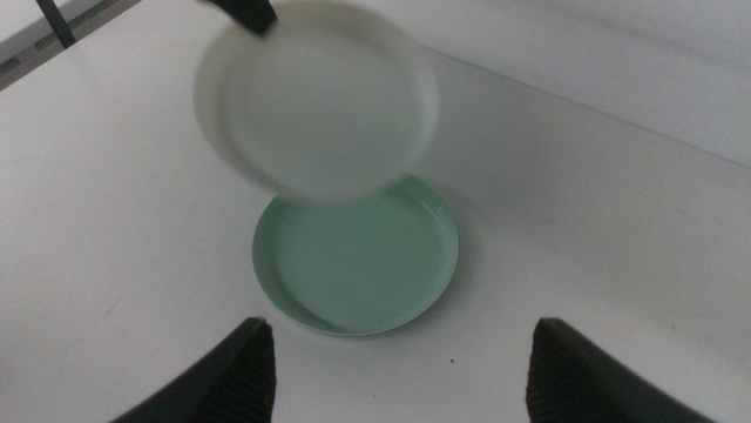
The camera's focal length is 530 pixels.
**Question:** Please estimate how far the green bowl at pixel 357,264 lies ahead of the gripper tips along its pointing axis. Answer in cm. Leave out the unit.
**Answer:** 33.1

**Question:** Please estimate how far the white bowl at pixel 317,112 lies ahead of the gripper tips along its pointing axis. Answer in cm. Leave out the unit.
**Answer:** 32.3

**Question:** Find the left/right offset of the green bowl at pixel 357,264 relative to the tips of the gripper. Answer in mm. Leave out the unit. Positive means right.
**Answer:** -22

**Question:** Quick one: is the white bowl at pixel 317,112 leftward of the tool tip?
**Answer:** yes

